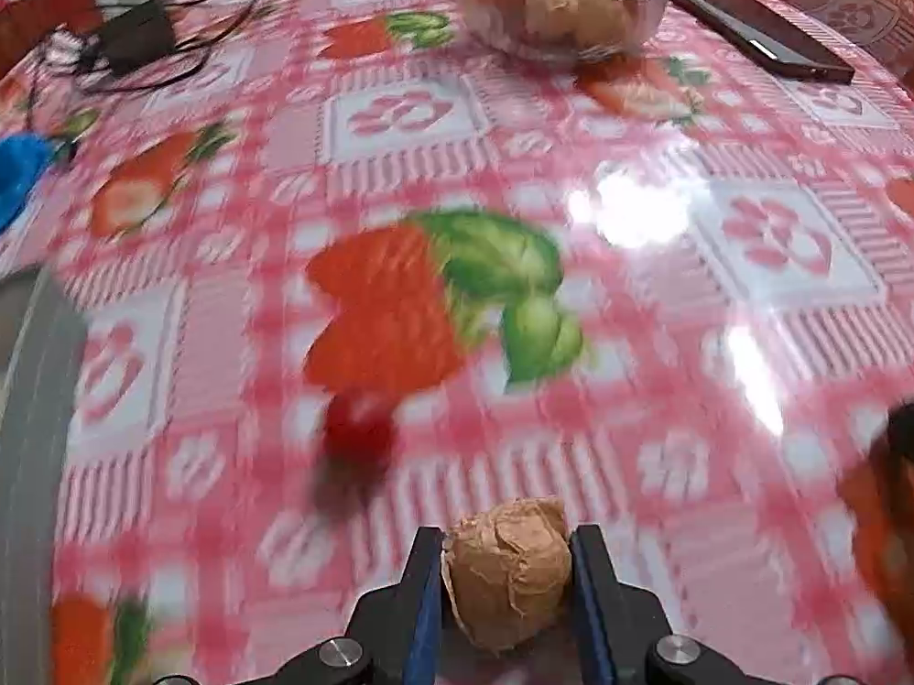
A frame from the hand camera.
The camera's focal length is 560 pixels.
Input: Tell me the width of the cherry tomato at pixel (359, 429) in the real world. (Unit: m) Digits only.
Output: 0.017
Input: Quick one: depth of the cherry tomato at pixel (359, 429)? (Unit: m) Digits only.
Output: 0.127
